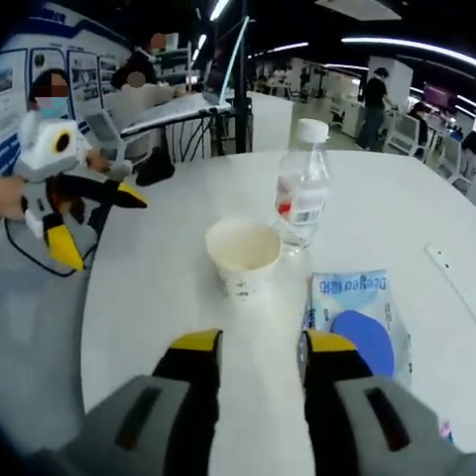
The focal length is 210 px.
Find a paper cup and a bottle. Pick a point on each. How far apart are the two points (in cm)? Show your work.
Paper cup: at (243, 247), depth ≈ 22.3 cm
Bottle: at (304, 176), depth ≈ 20.1 cm
Difference across the image ≈ 9.7 cm
Depth difference = 22.3 - 20.1 = 2.2 cm
Distance = √(difference across the image² + depth difference²) = √(9.7² + 2.2²) = 9.9 cm
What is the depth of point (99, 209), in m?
0.597
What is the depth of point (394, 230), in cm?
33.8
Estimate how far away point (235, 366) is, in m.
0.180
